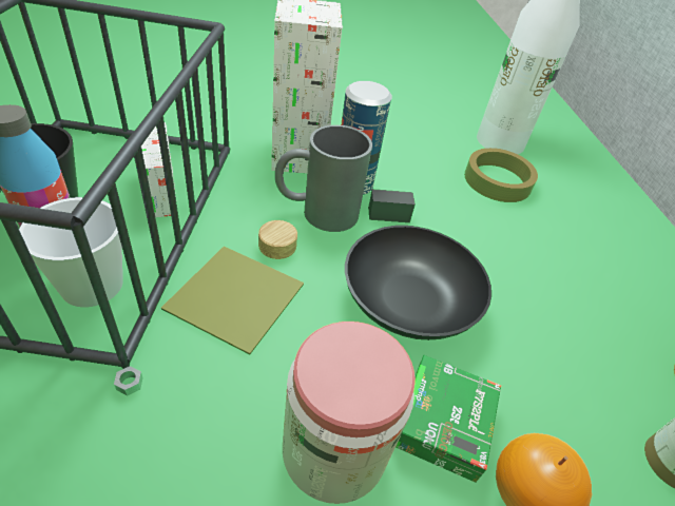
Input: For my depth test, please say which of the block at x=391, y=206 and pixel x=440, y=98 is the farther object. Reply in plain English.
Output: pixel x=440, y=98
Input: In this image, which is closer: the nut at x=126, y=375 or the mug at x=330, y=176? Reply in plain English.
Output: That's the nut.
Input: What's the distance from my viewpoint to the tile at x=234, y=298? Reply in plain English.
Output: Roughly 19 in.
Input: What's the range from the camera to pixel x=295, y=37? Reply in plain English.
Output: About 21 in.
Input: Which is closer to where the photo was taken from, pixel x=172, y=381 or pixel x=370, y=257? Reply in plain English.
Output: Pixel x=172, y=381 is in front.
